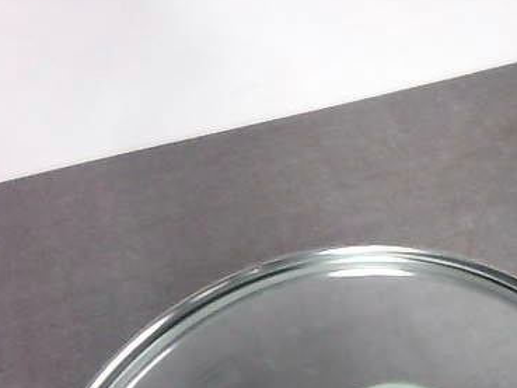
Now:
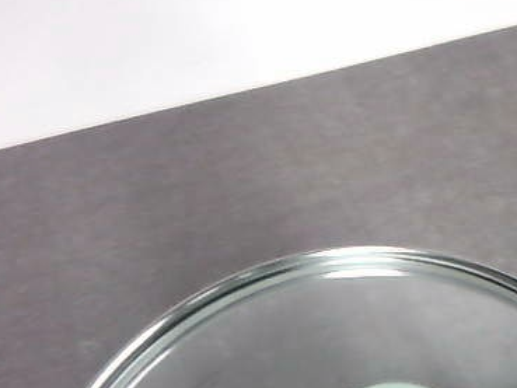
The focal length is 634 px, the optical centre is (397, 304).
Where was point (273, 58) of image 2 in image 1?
[322, 84]
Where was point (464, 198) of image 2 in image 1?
[507, 223]
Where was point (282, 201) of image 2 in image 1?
[329, 223]
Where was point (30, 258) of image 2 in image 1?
[86, 275]
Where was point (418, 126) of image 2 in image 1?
[461, 152]
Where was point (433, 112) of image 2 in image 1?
[476, 138]
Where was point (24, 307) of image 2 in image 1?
[81, 322]
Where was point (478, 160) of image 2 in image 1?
out of view
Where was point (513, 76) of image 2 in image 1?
out of view
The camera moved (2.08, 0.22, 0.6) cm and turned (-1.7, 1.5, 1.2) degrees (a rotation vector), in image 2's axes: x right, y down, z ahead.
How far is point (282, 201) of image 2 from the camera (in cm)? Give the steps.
Same point in image 1: (329, 223)
Lens distortion: small
Corrected for the turn = (329, 223) rotated by (1.7, -1.5, -1.2) degrees = (310, 205)
Shift in x = 310 - 282 = 28 px
Pixels from centre = 310 - 397 = -87 px
Depth = (focal length * move right - pixels from centre * move ahead) / shift = (634 * 2.08 - (-87) * 0.6) / 28 = (1318.72 - (-52.2)) / 28 = 1370.92 / 28 = 49.0 cm
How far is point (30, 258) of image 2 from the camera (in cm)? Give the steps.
Same point in image 1: (86, 275)
Lens distortion: small
Corrected for the turn = (86, 275) rotated by (1.7, -1.5, -1.2) degrees = (64, 262)
Shift in x = 64 - 30 = 34 px
Pixels from centre = 64 - 397 = -333 px
Depth = (focal length * move right - pixels from centre * move ahead) / shift = (634 * 2.08 - (-333) * 0.6) / 34 = (1318.72 - (-199.8)) / 34 = 1518.52 / 34 = 44.7 cm
